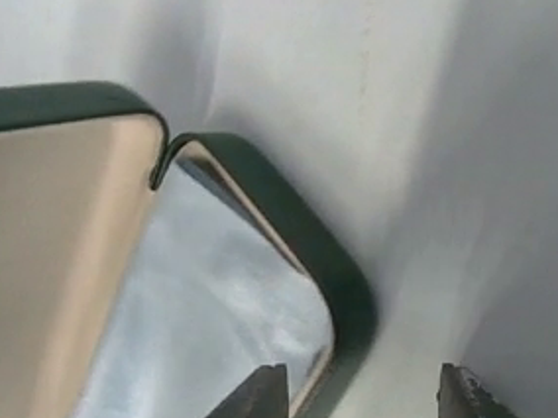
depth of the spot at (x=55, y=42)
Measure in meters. Maybe 0.252 m.
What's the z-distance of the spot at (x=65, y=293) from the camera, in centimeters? About 19.6 cm.
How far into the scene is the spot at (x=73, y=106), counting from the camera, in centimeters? I'd say 16.5 cm.
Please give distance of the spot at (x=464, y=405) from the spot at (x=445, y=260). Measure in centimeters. I get 3.4 cm.
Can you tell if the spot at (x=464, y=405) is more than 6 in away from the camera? no
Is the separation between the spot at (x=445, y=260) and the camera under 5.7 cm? no
